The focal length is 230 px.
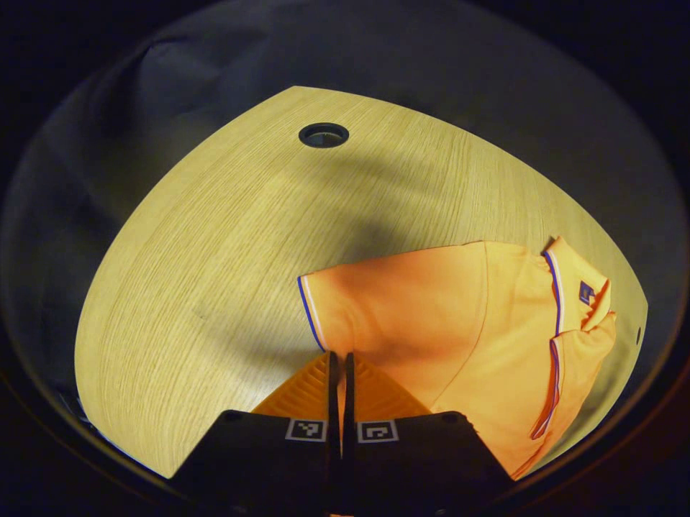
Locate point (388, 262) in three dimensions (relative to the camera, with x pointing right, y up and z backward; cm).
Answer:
(3.0, -0.3, -15.9)

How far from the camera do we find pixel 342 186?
7.18 inches

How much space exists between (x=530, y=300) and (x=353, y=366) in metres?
0.163

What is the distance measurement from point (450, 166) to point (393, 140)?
68 millimetres

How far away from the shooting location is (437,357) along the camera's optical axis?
13.6 cm

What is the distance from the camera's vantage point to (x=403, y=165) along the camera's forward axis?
0.643 feet

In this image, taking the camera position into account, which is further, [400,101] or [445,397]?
[400,101]

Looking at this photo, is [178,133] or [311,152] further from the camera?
[178,133]

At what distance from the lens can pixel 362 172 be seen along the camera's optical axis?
0.624ft

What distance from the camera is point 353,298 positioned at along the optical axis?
0.149 m

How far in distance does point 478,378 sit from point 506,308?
0.067 m

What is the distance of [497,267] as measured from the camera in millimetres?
162

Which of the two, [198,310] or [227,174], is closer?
[198,310]

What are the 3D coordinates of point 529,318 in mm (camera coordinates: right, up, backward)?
(158, -57, -144)

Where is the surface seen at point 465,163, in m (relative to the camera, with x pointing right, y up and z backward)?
(0.128, 0.116, -0.203)

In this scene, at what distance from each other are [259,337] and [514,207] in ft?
0.859

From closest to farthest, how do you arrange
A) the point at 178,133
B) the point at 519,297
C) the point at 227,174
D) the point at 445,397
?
the point at 445,397, the point at 519,297, the point at 227,174, the point at 178,133

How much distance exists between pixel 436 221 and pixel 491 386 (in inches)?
6.26

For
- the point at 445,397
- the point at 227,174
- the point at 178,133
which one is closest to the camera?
the point at 445,397

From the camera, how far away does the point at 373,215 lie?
0.173 meters

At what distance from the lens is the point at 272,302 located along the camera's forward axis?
14.2cm

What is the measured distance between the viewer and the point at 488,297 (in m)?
0.153

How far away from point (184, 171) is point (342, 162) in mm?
169
